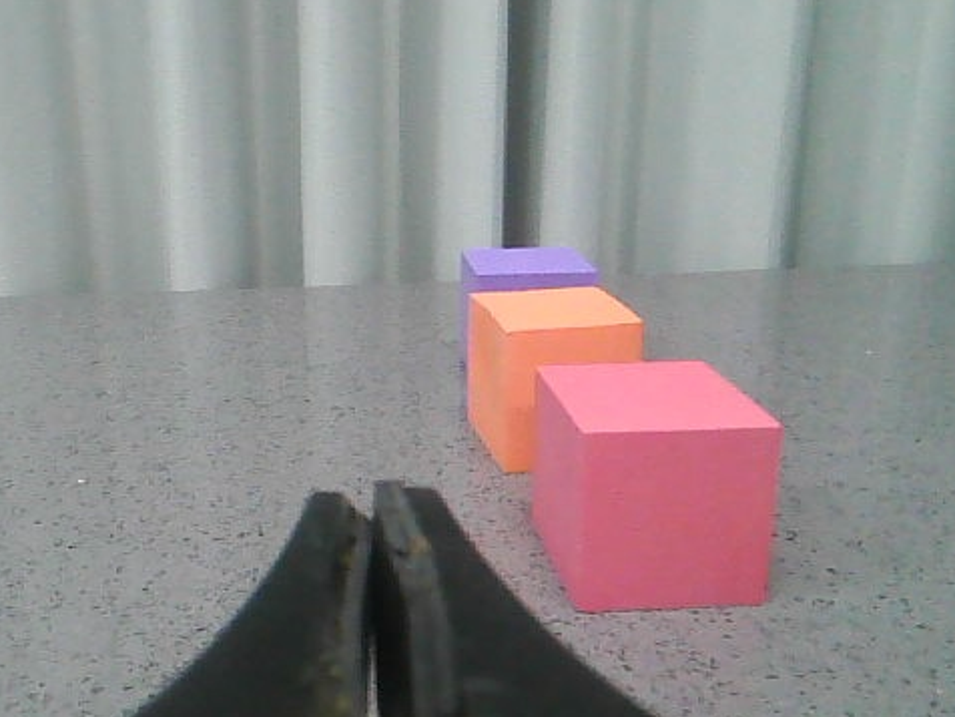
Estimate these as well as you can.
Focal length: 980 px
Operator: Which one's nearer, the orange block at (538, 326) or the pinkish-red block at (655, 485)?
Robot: pinkish-red block
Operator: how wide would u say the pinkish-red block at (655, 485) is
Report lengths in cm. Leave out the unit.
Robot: 8.1
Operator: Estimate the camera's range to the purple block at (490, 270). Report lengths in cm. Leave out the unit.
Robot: 49.5
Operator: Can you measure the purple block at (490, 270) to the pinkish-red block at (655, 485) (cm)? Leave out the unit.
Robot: 21.6
